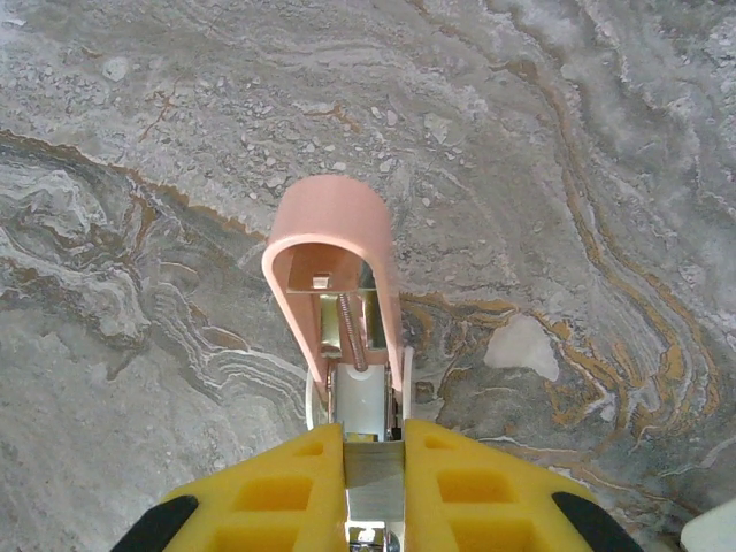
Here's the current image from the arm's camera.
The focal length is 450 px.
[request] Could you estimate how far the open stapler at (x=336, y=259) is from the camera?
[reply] It's 8.2 cm away.
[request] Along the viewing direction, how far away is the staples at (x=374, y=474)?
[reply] Its depth is about 9.0 cm.
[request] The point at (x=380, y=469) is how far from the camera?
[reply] Around 8.9 cm.
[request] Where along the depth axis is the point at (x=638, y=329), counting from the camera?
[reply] Somewhere near 13.0 cm.
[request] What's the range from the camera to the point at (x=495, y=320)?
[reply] Approximately 13.6 cm.
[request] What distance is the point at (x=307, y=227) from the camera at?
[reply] That's 7.1 cm.
